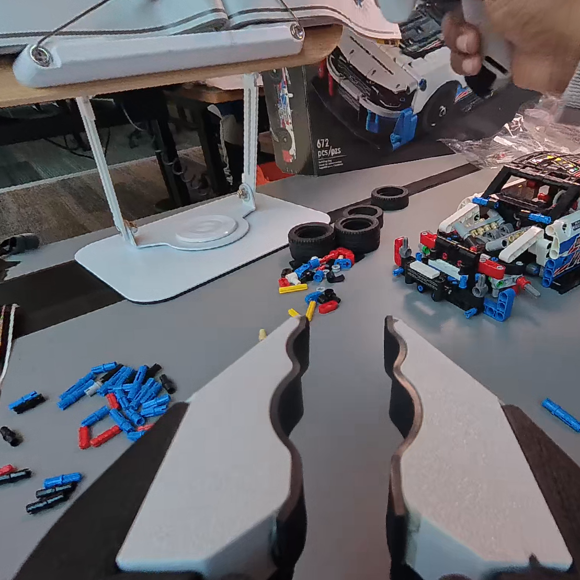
the point at 0,524 range from camera: 203 millimetres.
sensor-to-point at 405,34 distance: 561 millimetres.
depth order the point at 357,70 vs the point at 243,485 - farther: The point at 357,70.
the point at 559,554 distance to camera: 53 millimetres.
the point at 507,178 distance from viewpoint: 357 millimetres.
